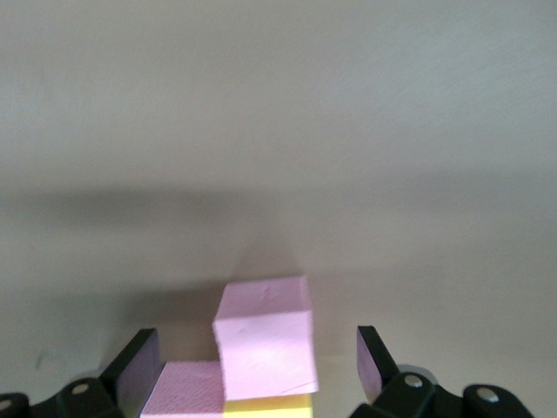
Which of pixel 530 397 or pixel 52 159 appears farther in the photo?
pixel 530 397

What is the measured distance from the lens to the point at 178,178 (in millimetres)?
256

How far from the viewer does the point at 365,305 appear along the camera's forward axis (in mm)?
278

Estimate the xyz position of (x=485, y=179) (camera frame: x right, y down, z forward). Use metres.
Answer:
(0.157, -0.024, 0.257)

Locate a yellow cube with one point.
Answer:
(269, 406)

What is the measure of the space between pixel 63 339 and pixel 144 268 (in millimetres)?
101

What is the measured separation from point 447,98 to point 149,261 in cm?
26.1

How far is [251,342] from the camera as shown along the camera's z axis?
8.47 inches

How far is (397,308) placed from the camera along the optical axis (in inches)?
10.98

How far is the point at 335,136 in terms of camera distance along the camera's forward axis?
25.0 cm

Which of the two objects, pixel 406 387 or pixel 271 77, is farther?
pixel 271 77

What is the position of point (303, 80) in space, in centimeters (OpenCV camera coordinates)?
(1.6, -9.4, 24.2)

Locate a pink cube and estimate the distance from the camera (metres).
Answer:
[265, 335], 0.214 metres

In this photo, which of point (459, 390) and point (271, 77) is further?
point (459, 390)

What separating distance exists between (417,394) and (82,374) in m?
0.30

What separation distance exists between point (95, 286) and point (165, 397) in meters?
0.11

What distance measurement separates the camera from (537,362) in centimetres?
28.8

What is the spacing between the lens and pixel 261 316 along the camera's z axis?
0.692ft

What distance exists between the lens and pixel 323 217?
0.26 meters
